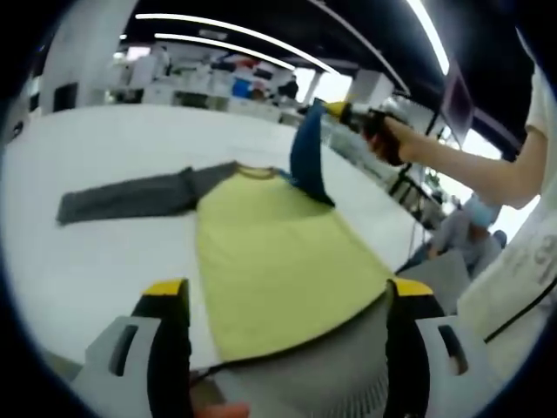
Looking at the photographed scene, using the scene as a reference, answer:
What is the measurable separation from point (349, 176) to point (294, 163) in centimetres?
45.6

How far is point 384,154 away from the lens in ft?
1.05

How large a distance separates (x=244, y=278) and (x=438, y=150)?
39.0 centimetres

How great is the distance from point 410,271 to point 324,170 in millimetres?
528

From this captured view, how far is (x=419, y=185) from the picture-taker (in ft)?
2.62

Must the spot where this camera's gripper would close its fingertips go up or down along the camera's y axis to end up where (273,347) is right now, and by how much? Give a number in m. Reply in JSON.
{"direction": "down", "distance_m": 0.117}

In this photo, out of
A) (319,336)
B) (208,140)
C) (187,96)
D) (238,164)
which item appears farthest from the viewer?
(187,96)

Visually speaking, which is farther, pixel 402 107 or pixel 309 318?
pixel 402 107

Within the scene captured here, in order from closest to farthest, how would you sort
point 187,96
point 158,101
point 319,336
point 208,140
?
point 319,336, point 208,140, point 158,101, point 187,96

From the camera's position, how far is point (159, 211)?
0.26 m

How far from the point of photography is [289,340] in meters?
0.18

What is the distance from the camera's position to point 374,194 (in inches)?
30.14

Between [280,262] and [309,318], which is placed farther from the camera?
[280,262]

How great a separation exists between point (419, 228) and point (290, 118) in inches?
98.95

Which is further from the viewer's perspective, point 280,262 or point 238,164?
point 238,164

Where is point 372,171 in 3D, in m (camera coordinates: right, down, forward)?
(2.398, -0.901, 4.741)

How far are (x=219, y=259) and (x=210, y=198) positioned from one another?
0.14m

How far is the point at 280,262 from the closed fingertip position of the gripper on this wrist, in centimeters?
16.7

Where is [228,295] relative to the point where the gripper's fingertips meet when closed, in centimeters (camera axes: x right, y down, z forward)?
(-7.1, 6.6, 8.1)

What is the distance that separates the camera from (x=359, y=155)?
3.32m

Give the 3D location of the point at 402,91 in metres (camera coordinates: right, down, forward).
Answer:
(3.272, -3.160, 3.723)

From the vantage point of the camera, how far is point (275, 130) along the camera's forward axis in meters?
1.06

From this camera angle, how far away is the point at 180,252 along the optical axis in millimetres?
226

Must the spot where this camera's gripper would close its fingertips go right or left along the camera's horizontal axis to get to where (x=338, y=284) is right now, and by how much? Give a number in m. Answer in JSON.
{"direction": "right", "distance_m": 0.093}

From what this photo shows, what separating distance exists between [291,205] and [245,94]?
244.2cm

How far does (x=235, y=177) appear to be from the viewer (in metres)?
0.44

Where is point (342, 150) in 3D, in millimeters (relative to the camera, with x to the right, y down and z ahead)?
(1124, -1063, 3490)
